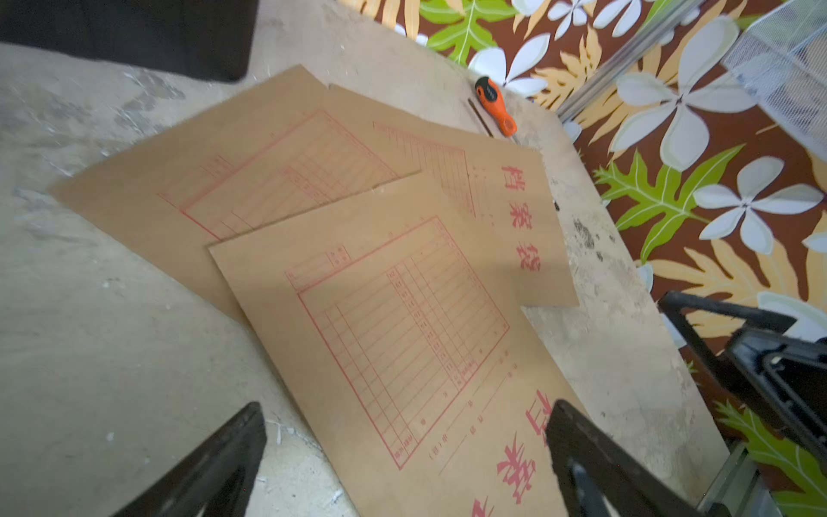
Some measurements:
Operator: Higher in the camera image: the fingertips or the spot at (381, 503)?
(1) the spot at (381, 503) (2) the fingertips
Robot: 2
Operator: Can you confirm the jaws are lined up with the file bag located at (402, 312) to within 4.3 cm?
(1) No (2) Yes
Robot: 1
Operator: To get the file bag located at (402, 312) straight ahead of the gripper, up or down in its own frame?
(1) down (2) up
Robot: 1
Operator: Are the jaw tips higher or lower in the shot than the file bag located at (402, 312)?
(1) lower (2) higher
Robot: 1
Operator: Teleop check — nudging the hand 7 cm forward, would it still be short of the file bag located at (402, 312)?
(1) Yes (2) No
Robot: 1
